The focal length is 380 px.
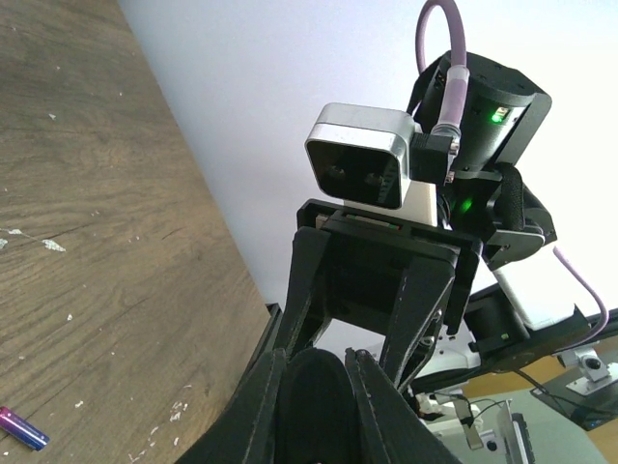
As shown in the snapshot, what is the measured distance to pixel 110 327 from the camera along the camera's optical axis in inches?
15.36

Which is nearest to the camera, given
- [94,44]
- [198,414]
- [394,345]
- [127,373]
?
[394,345]

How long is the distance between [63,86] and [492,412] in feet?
3.367

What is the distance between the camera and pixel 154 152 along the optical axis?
0.612 m

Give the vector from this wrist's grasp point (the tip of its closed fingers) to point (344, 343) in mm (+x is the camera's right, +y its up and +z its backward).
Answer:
(72, -218, -788)

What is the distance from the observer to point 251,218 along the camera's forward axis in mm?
817

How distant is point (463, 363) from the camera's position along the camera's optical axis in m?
0.467

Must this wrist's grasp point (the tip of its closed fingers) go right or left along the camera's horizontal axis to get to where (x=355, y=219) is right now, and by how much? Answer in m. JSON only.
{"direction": "right", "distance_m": 0.023}

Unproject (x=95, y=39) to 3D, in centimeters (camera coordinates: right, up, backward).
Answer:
(-33.3, 29.9, -57.1)

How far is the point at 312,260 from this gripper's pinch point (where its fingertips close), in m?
0.096

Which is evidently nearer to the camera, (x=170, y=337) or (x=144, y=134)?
(x=170, y=337)

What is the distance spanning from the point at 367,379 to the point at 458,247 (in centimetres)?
13.5

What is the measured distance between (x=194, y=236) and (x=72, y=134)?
238mm

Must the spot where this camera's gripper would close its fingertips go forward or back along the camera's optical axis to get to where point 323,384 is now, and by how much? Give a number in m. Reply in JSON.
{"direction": "back", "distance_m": 0.022}

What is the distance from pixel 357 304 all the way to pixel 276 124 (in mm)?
614

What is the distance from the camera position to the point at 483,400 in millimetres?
881

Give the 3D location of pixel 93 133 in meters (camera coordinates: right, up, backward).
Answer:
(-0.283, 0.130, -0.483)

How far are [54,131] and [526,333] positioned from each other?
589 millimetres

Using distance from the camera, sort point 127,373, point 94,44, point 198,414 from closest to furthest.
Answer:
point 127,373
point 198,414
point 94,44

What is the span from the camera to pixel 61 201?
0.392 metres

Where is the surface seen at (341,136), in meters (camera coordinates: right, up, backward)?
(0.012, 0.041, -0.157)

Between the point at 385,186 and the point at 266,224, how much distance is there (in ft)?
2.170

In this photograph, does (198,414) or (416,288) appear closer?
(416,288)

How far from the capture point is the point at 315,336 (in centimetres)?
20.8

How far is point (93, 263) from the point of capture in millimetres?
400

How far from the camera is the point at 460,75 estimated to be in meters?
0.197

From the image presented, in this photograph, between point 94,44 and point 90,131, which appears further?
point 94,44
